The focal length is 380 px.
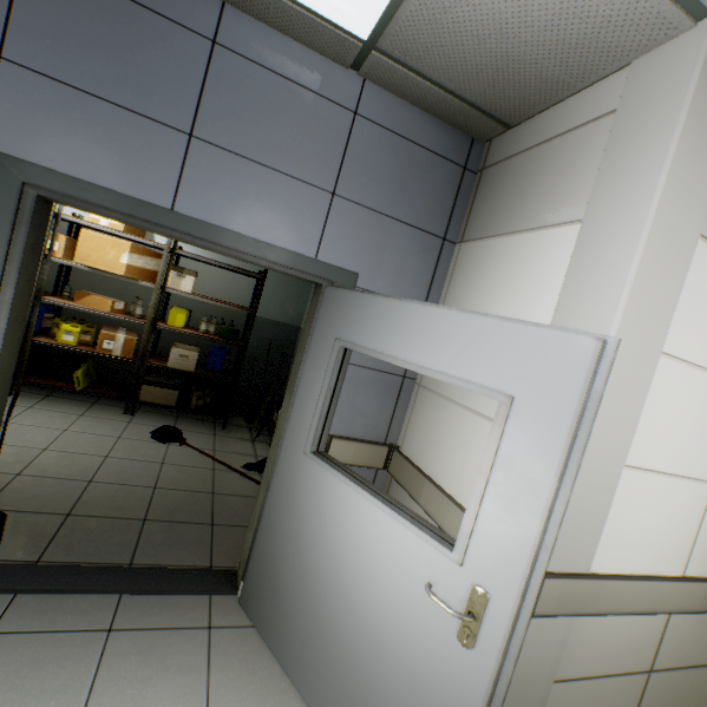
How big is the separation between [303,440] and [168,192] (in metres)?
1.52

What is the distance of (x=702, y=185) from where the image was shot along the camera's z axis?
146cm

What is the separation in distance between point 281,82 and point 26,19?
3.77ft

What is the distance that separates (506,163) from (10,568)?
372 centimetres

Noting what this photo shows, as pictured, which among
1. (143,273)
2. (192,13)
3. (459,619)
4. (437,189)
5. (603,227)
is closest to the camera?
(459,619)

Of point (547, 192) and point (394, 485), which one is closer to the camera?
point (547, 192)

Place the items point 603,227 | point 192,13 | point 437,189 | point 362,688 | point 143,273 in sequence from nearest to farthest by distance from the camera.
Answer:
point 603,227 < point 362,688 < point 192,13 < point 437,189 < point 143,273

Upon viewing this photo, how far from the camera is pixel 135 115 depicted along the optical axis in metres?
1.86

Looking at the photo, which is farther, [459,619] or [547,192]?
[547,192]

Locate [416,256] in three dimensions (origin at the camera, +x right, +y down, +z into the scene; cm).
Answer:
(42, -65, 250)

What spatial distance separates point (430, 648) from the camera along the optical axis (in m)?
1.50

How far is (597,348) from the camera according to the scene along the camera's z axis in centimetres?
124

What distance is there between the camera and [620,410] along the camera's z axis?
1503mm

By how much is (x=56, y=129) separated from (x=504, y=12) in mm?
2088

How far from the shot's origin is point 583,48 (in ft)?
5.28

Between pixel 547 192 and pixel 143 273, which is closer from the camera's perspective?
pixel 547 192

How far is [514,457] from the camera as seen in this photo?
1.38 metres

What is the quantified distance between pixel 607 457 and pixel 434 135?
2084 millimetres

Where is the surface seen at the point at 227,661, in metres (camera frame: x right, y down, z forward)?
(-0.66, 1.61, 2.01)

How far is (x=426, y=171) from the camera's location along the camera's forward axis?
2.43 m

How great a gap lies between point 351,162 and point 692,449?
7.54 feet

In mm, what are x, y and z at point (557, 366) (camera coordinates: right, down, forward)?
(711, 44, 1319)

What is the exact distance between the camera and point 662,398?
5.35 ft
